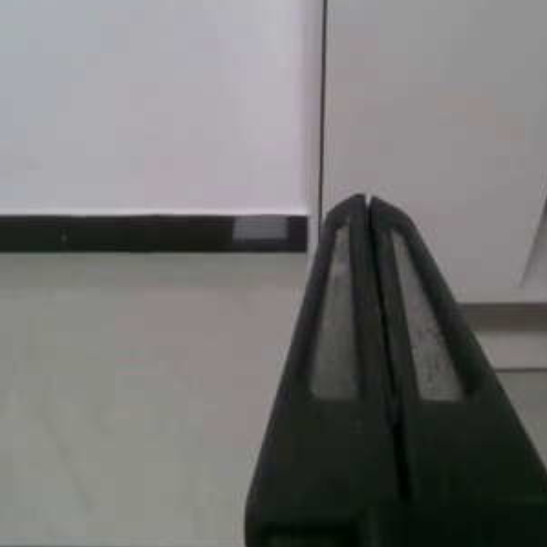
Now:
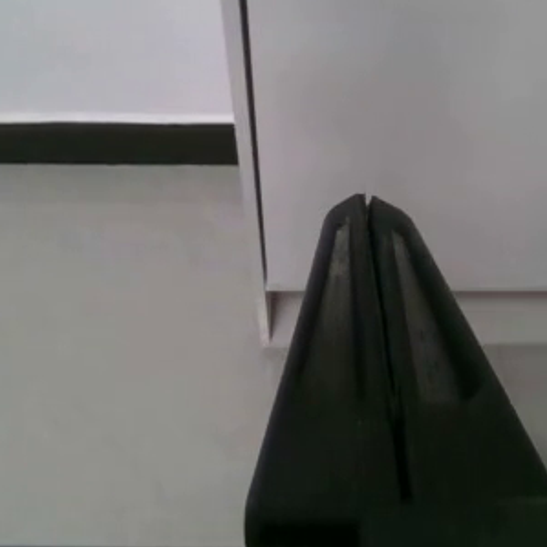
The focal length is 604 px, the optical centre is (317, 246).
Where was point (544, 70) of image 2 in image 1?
[501, 114]
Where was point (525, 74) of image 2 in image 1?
[491, 116]
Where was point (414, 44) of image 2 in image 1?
[424, 97]
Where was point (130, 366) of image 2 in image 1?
[206, 390]
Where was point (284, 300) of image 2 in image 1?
hidden
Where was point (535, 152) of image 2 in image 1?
[504, 174]
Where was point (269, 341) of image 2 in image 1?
hidden
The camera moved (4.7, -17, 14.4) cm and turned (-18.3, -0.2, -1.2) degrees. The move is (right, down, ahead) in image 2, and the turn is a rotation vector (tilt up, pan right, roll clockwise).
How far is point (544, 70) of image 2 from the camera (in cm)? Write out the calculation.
In image 1: (501, 114)
Lens distortion: small
Without the rotation = (501, 114) rotated by (18.3, 0.2, 1.2) degrees = (533, -107)
Disparity in y = -107 − 70 = -177 px
Pixels from centre = -107 − 246 = -353 px
Depth = (focal length × move down − pixels from centre × move ahead) ÷ disparity = (604 × (-17) − (-353) × 14.4) ÷ (-177) = (-10268 − (-5083.2)) ÷ (-177) = -5184.8 ÷ (-177) = 29.3 cm
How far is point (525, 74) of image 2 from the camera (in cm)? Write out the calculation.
In image 1: (491, 116)
Lens distortion: small
Without the rotation = (491, 116) rotated by (18.3, 0.2, 1.2) degrees = (522, -105)
Disparity in y = -105 − 74 = -179 px
Pixels from centre = -105 − 246 = -351 px
Depth = (focal length × move down − pixels from centre × move ahead) ÷ disparity = (604 × (-17) − (-351) × 14.4) ÷ (-179) = (-10268 − (-5054.4)) ÷ (-179) = -5213.6 ÷ (-179) = 29.1 cm
